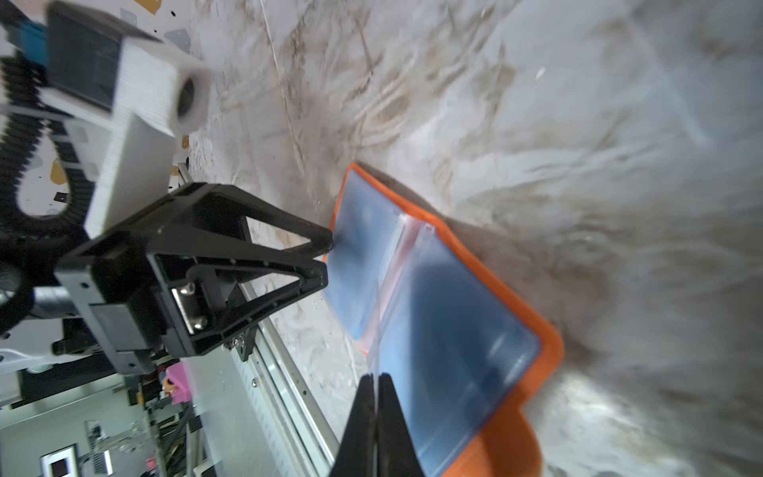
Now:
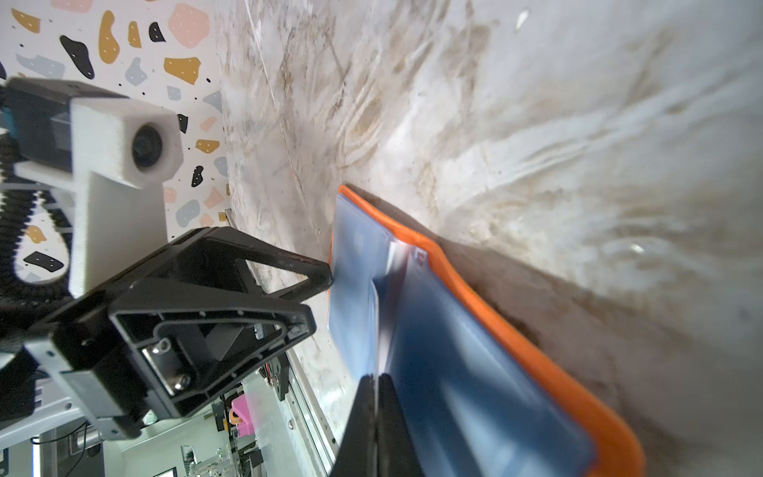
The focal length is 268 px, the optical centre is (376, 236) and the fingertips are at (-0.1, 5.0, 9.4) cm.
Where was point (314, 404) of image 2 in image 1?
[287, 361]
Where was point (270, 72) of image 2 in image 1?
[275, 33]
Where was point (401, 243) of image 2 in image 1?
[412, 219]
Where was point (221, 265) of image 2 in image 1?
[226, 220]
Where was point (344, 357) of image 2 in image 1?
[338, 314]
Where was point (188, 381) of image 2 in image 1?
[205, 322]
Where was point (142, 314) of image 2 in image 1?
[179, 256]
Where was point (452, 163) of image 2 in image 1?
[468, 164]
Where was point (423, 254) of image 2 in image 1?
[432, 229]
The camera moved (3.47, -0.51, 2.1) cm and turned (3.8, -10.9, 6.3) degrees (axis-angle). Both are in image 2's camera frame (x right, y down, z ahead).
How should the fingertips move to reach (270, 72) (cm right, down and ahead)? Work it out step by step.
In image 1: (275, 33)
Lens distortion: small
Corrected for the turn = (275, 33) rotated by (-3.8, 10.9, -6.3) degrees = (315, 78)
Disparity in x = 315 - 270 = 45 px
Pixels from centre = 315 - 376 = -61 px
Depth = (focal length × move right - pixels from centre × move ahead) / disparity = (268 × 3.47 - (-61) × 2.1) / 45 = (929.96 - (-128.1)) / 45 = 1058.06 / 45 = 23.5 cm
Right of the camera ≈ -9.4 cm
Down from the camera ≈ -13.5 cm
From the fingertips = (right, down, depth) - fingertips = (-9.4, -13.5, 23.5) - (-0.1, 5.0, 9.4) = (-9.3, -18.5, 14.1) cm
Between the fingers? no
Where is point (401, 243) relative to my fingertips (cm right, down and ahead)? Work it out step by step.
In image 1: (412, 219)
Lens distortion: small
Corrected for the turn = (412, 219) rotated by (-3.8, 10.9, -6.3) degrees = (464, 230)
Disparity in x = 464 - 401 = 63 px
Pixels from centre = 464 - 376 = 88 px
Depth = (focal length × move right - pixels from centre × move ahead) / disparity = (268 × 3.47 - 88 × 2.1) / 63 = (929.96 - 184.8) / 63 = 745.16 / 63 = 11.8 cm
Right of the camera = (x - centre x) × depth / focal length = (401 - 376) × 11.8 / 268 = 1.1 cm
Down from the camera = (y - centre y) × depth / focal length = (243 - 236) × 11.8 / 268 = 0.3 cm
From the fingertips = (right, down, depth) - fingertips = (1.1, 0.3, 11.8) - (-0.1, 5.0, 9.4) = (1.2, -4.7, 2.4) cm
Between the fingers? no
